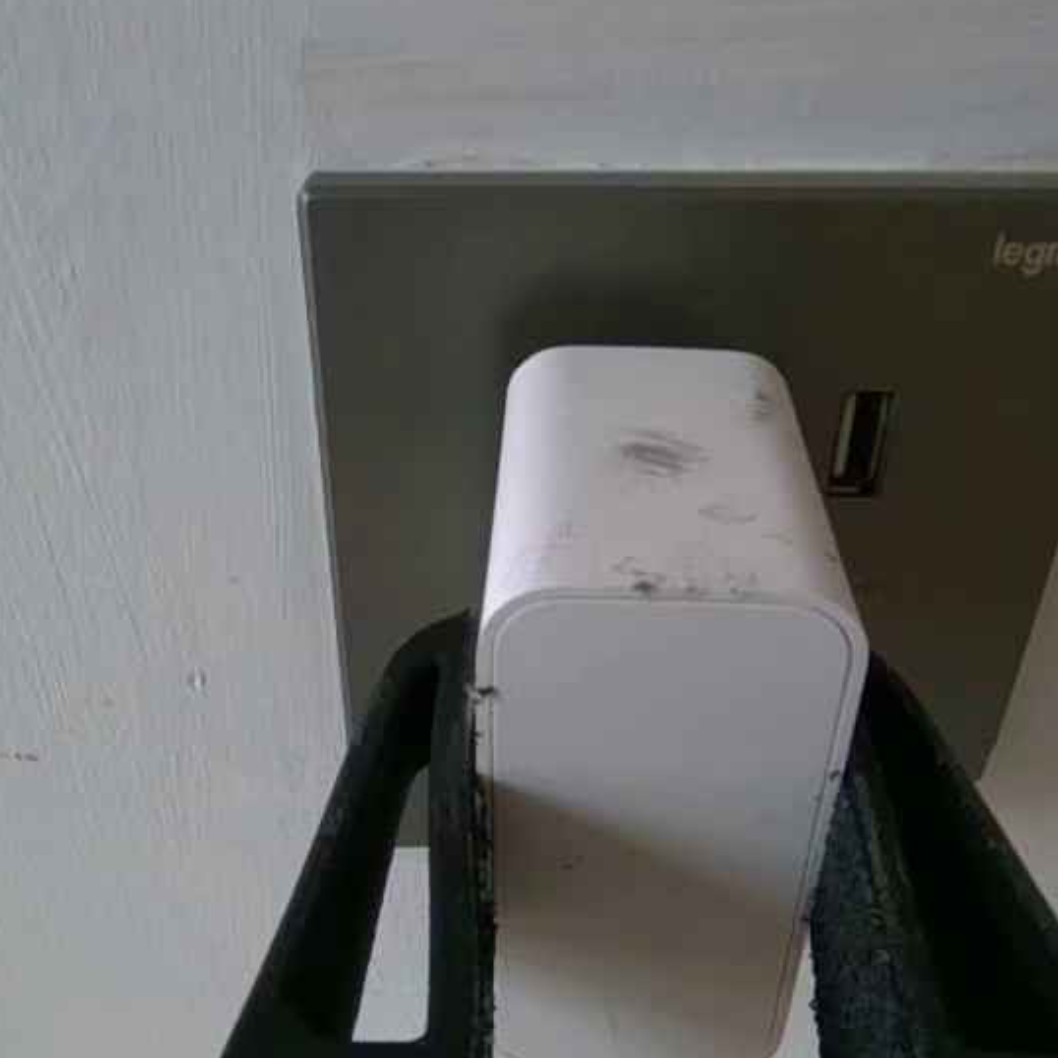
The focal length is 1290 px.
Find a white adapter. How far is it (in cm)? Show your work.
Position in the image: (669, 655)
Endpoints: (479, 707), (854, 717)
Size in the image = sqrt((854 - 479)**2 + (717 - 707)**2) = 375 px
Real size ~ 2.9 cm
Depth = focal length * real size / size in the image = 1290 * 2.9 / 375 = 10.0 cm
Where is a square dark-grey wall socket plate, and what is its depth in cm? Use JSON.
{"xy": [931, 288], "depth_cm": 13.0}
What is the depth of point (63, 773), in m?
0.179
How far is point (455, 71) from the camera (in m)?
0.124
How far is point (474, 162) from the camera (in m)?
0.129
